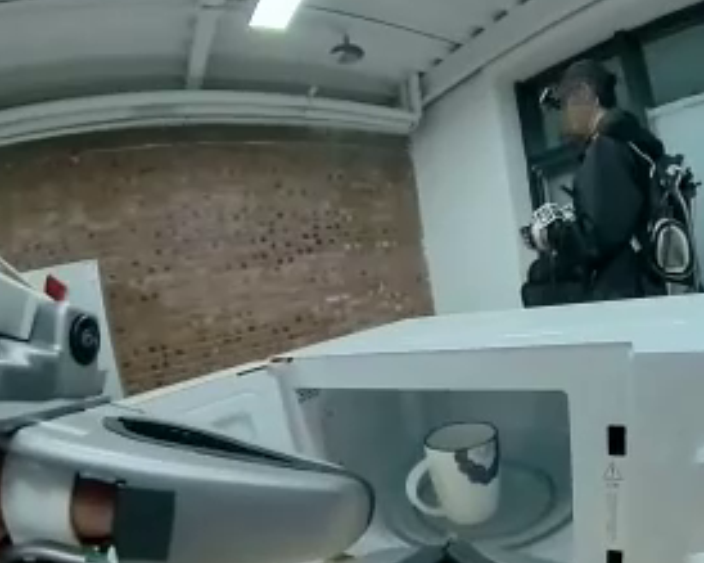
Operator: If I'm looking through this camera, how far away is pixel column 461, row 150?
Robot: It's about 3.15 m away.
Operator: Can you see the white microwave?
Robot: yep
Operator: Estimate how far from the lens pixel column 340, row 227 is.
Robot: Approximately 3.41 m.
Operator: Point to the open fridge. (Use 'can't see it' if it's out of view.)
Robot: can't see it
